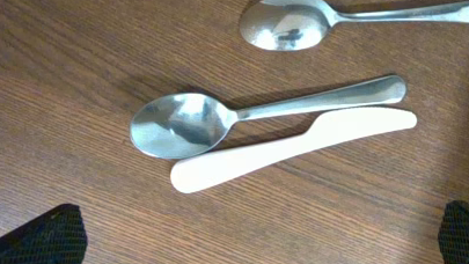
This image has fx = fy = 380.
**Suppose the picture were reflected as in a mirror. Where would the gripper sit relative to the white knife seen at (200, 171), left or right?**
left

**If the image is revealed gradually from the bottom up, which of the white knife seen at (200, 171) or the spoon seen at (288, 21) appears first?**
the white knife

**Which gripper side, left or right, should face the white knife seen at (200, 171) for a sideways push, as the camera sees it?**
left

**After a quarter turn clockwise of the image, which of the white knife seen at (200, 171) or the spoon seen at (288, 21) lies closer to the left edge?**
the white knife

